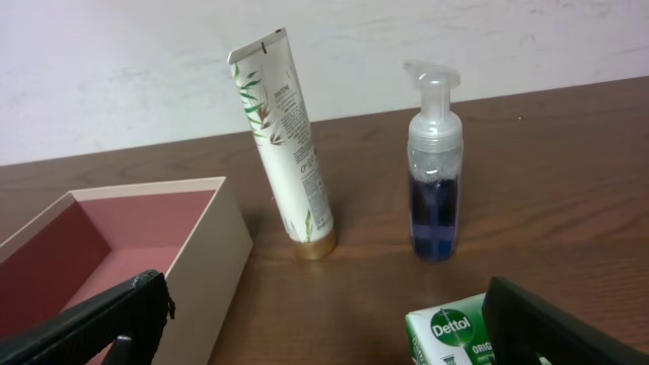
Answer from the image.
Measured at the fingertips, my distance to the tube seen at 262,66 is 190 mm.
The TCP must translate sideways to align with the soap box seen at 116,231, by 244 mm left.
Relative to the gripper, the bottle seen at 436,147 is on the right.
The estimated depth of the soap box seen at 116,231 from the camera is 385 mm.
